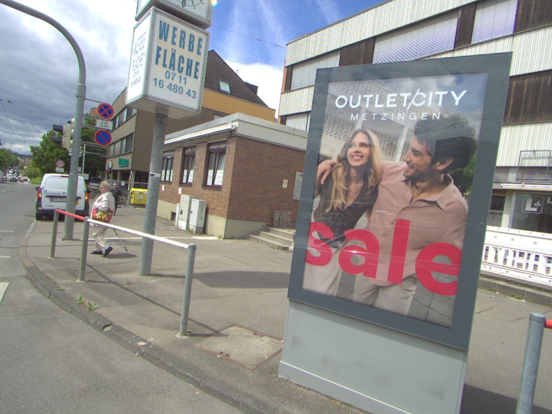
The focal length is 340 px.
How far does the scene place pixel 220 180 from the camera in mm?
13107

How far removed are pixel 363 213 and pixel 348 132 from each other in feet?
2.13

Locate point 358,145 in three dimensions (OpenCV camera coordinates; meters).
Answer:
(0.66, -0.47, 2.75)

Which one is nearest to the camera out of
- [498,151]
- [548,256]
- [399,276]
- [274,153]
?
[498,151]

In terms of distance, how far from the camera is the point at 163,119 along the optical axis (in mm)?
5800

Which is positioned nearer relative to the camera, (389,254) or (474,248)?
(474,248)

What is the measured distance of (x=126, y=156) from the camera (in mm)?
30145

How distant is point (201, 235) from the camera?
13000mm

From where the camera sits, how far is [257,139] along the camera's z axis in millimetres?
12285

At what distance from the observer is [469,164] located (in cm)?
235

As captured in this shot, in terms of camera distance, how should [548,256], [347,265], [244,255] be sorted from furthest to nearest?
[244,255], [548,256], [347,265]

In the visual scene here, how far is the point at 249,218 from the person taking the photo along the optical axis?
12343 mm

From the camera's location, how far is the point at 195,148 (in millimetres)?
15610

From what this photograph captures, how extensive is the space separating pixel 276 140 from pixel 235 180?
2.20m

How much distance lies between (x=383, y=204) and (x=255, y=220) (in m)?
9.96

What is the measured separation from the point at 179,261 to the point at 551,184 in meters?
11.2

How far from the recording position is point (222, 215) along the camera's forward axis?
12196mm

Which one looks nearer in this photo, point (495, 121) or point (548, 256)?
point (495, 121)

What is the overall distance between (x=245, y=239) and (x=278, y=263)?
157 inches

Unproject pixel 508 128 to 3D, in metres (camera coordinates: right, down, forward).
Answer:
(1.55, -0.50, 2.32)

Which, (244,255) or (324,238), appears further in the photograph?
(244,255)

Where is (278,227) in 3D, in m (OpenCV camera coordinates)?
(0.09, 0.74, 12.79)

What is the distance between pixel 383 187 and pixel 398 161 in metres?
0.22
